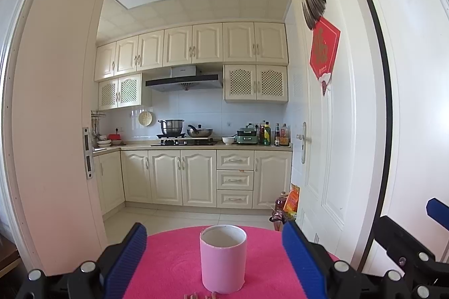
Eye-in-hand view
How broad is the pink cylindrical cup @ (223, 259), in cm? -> That'd be about 7.5 centimetres.
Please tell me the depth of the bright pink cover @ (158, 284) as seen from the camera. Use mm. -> Its depth is about 339 millimetres.
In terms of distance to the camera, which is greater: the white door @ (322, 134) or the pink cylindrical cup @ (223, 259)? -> My answer is the white door.
